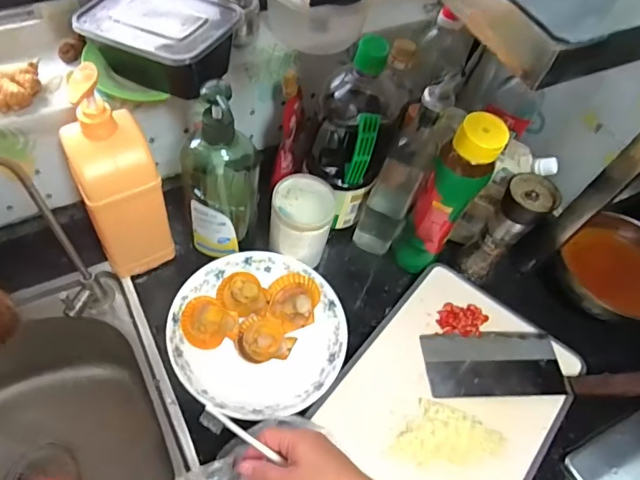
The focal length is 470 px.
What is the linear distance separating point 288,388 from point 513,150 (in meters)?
0.411

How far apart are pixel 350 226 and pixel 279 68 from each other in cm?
24.2

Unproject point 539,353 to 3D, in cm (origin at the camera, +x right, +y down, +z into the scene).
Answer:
(28.0, 15.0, 63.7)

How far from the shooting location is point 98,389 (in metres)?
0.721

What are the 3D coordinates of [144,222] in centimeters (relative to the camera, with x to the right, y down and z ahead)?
(-22.4, -2.2, 57.4)

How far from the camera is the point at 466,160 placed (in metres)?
0.579

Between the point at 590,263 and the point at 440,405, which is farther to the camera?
the point at 590,263

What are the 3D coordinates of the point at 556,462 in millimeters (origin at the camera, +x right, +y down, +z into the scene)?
(279, 268, 583)

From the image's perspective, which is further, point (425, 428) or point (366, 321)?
point (366, 321)

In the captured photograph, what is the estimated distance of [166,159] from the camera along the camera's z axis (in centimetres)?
65.2

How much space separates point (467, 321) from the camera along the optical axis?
655mm

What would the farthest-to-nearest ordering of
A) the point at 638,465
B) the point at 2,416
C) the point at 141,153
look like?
the point at 2,416, the point at 638,465, the point at 141,153

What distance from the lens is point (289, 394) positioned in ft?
1.857

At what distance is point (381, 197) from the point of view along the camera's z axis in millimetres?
701

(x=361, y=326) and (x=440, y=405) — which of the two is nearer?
(x=440, y=405)

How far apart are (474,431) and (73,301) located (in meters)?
0.517

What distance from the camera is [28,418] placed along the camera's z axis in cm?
69.6

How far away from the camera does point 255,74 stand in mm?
630

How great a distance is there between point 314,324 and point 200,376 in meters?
0.162

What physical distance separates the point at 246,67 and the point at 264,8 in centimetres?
8.3

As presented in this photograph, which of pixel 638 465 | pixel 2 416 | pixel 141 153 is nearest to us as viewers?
pixel 141 153

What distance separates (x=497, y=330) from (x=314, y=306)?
9.67 inches

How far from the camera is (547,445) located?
1.899 ft
